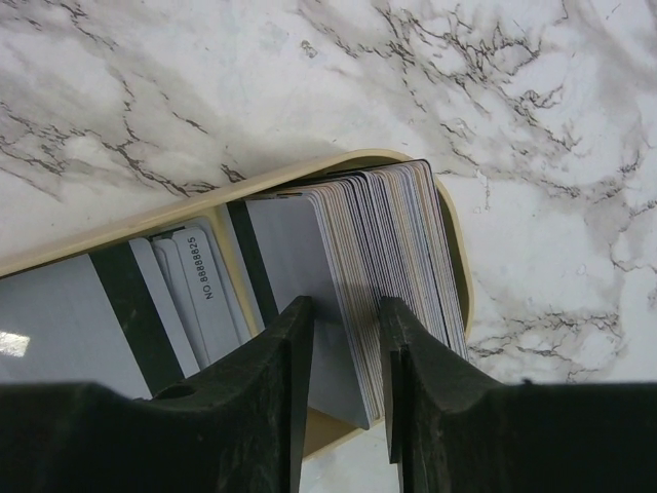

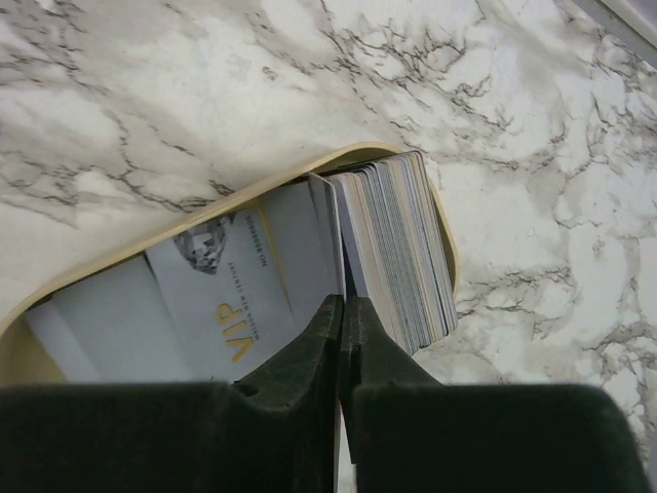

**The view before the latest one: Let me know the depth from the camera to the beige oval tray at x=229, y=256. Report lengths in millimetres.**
177 mm

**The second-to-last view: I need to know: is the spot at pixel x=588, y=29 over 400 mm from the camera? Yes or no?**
no

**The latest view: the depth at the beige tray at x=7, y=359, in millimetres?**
171 mm

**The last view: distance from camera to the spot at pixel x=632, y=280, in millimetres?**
353 mm

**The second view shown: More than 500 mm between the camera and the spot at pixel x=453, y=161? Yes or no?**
no

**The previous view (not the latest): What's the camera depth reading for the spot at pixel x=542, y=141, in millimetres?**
234 mm

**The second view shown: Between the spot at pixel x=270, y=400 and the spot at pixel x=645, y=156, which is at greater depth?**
the spot at pixel x=645, y=156

